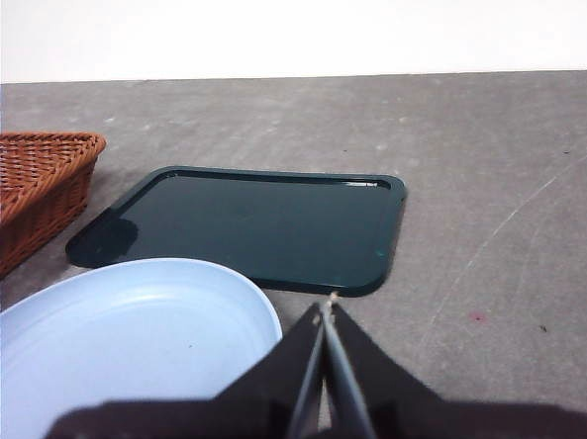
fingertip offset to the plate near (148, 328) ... 12 centimeters left / 10 centimeters down / 14 centimeters forward.
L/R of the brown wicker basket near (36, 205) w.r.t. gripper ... Left.
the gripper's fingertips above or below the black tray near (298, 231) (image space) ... Below.
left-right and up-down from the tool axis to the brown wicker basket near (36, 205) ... 22 centimeters left / 4 centimeters down.
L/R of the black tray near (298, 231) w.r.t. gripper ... Left.
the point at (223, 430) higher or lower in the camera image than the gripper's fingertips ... Lower.
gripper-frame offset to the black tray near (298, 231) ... 2 centimeters left / 6 centimeters down / 22 centimeters forward.
